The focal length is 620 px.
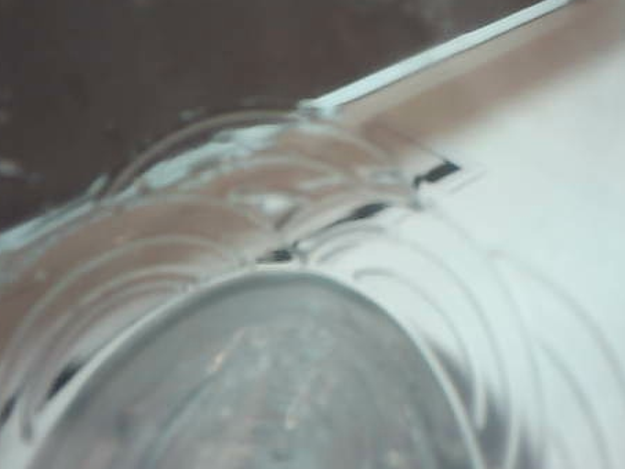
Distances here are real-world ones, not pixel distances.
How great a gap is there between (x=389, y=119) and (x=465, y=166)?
0.301 ft

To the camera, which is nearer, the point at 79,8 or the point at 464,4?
the point at 79,8

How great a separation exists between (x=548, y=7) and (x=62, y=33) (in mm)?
451

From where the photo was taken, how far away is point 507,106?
492 mm

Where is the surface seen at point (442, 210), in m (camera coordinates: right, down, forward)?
(0.083, -0.015, 0.397)

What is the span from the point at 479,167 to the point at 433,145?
1.77 inches

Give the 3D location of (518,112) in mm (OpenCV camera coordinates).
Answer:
(161, -96, 482)

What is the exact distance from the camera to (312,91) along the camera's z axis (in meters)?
0.498

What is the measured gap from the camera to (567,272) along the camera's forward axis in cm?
33.8

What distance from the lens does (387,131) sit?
0.483 meters

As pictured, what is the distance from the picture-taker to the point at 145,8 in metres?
0.398

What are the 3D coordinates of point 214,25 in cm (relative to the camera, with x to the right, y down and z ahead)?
(-6.6, -14.2, 42.7)

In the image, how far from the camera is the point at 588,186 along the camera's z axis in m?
0.395

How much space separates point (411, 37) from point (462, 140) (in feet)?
0.395

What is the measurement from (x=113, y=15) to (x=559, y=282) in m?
0.306

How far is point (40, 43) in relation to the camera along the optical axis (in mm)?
374

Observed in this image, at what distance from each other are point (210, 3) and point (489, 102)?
23.1cm

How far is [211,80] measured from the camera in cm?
44.6

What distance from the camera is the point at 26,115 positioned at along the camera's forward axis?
0.387 metres

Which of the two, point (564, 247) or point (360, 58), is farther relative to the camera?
point (360, 58)
